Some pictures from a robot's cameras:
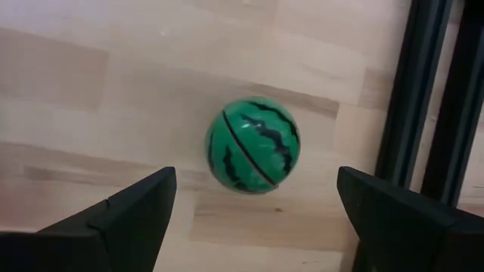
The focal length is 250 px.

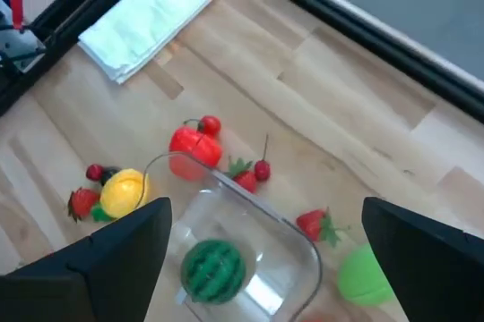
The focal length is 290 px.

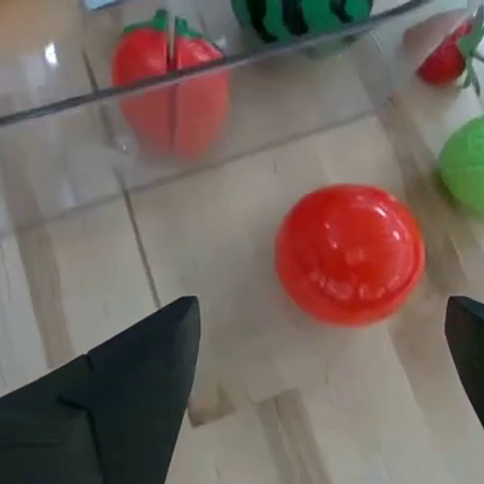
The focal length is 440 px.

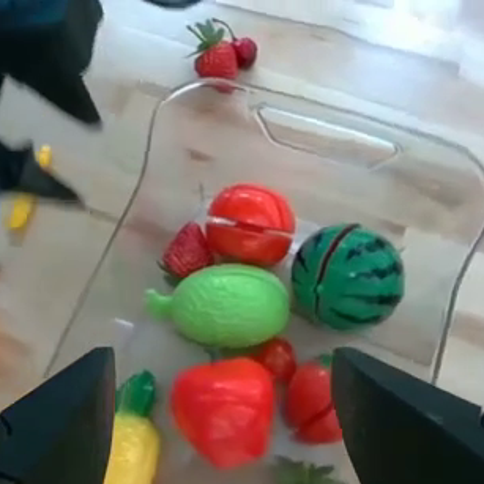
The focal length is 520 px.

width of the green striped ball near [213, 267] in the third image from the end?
6.1 centimeters

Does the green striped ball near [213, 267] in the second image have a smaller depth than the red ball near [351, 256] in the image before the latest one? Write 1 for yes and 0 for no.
0

